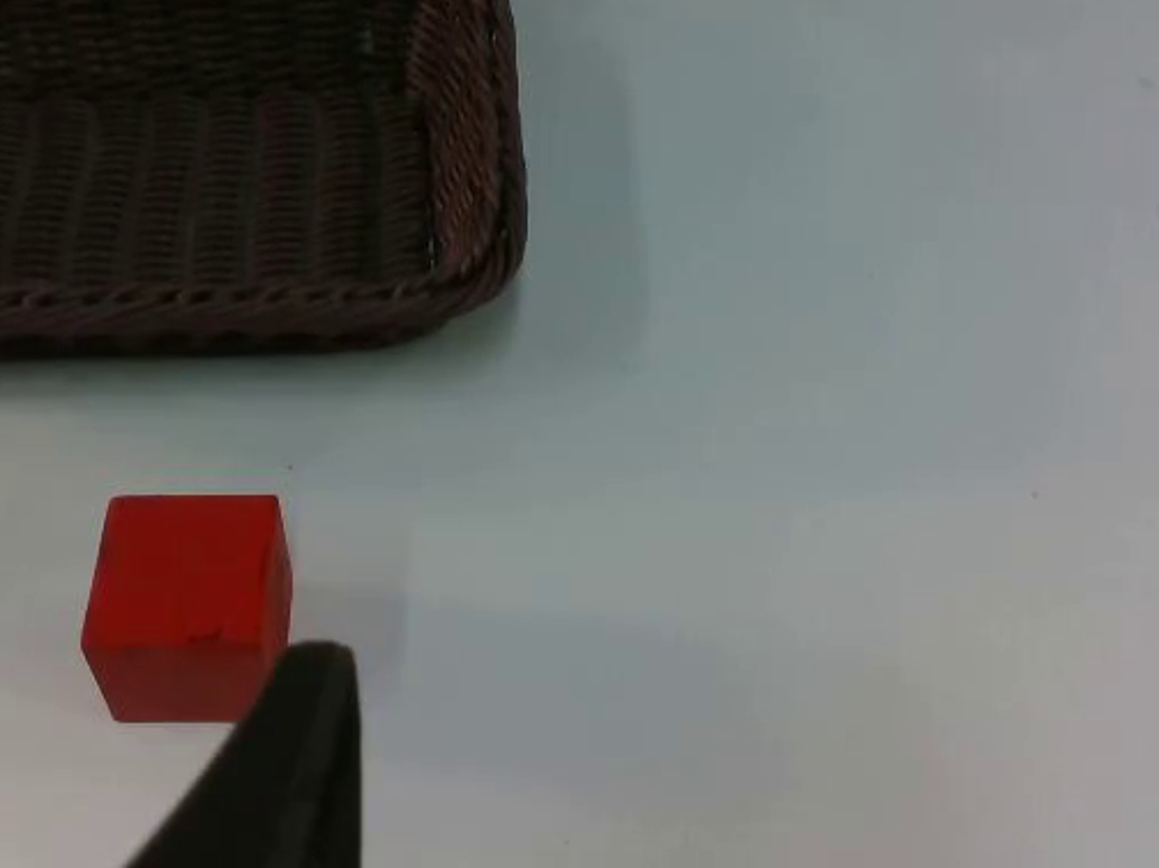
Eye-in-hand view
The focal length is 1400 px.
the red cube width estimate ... 2 inches
